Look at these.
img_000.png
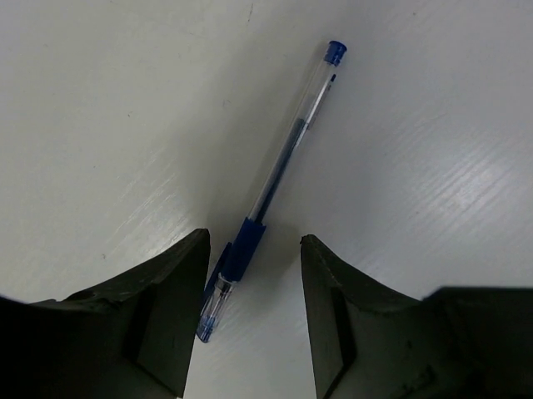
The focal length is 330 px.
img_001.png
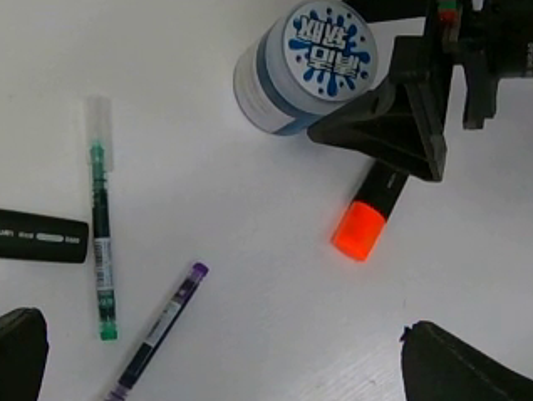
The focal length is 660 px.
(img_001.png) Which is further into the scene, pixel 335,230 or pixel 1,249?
Farther: pixel 335,230
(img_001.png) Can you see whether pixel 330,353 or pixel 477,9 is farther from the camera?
That would be pixel 330,353.
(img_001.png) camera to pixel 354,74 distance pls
386 millimeters from the camera.
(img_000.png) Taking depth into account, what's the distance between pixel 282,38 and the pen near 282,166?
Roughly 55 millimeters in a straight line.
